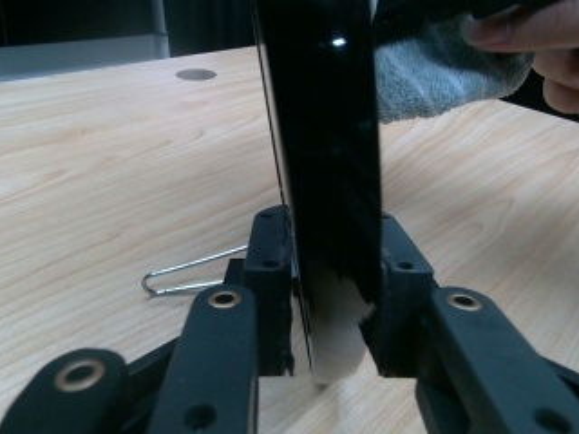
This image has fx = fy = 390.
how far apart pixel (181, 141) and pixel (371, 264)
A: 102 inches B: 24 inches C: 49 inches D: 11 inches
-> D: 11 inches
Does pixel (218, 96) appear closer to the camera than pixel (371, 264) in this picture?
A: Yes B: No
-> B: No
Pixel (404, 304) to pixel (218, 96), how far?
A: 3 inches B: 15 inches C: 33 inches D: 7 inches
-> B: 15 inches
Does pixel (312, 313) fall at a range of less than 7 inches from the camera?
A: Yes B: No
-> A: Yes
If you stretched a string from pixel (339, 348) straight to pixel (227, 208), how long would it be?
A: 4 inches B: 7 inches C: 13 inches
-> B: 7 inches
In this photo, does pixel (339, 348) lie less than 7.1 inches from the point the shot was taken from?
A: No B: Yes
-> B: Yes
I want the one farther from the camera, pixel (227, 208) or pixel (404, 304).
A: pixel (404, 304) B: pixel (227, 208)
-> B: pixel (227, 208)
